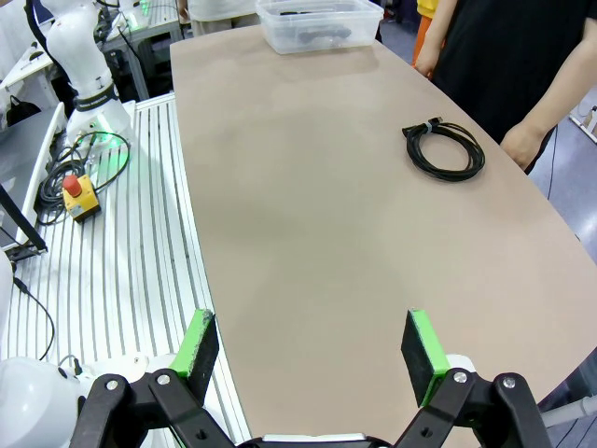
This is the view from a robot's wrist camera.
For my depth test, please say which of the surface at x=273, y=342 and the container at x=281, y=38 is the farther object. The container at x=281, y=38
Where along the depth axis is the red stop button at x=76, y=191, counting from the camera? 62.0 centimeters
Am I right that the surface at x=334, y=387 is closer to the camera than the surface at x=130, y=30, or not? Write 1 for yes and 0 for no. 1
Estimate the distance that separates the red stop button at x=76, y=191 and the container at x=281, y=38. 61.0 centimeters
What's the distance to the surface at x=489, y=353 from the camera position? 35.5 centimeters
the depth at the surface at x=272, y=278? 42.3 centimeters
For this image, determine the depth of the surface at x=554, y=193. 176.0 centimeters
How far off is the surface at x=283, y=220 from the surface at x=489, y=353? 33.3 centimeters
